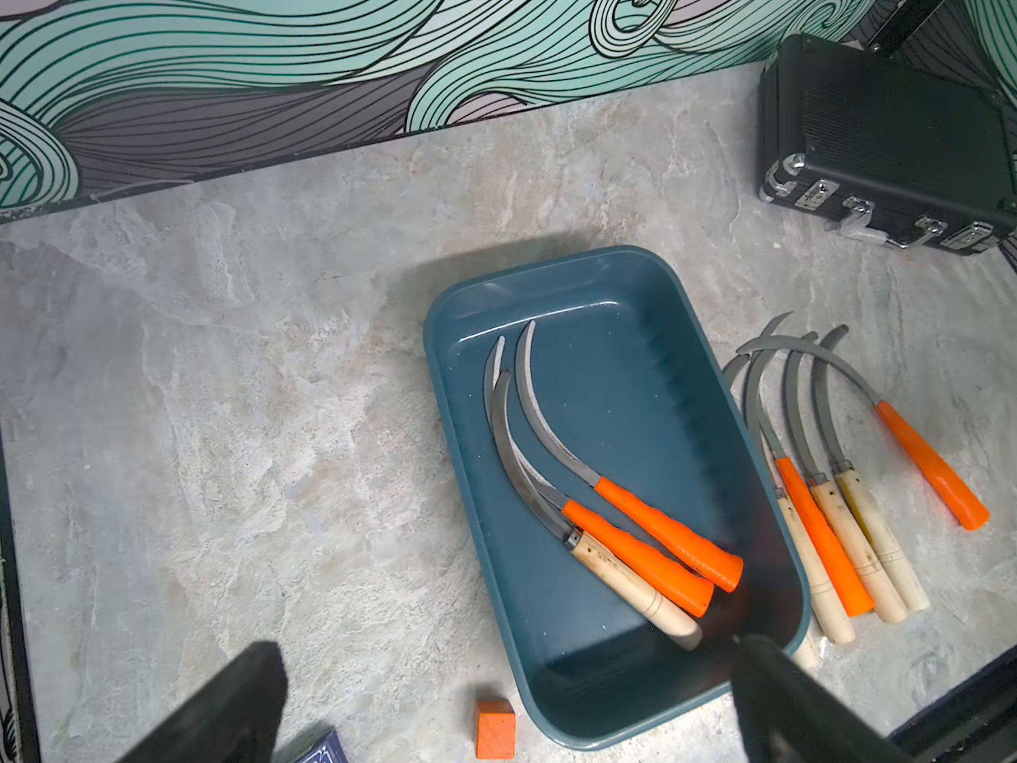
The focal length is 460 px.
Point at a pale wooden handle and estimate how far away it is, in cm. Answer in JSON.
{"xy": [594, 556], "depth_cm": 39.5}
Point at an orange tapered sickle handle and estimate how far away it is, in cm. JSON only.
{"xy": [971, 511], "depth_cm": 46.1}
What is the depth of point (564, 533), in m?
0.405
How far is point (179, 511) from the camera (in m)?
0.381
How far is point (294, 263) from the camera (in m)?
0.450
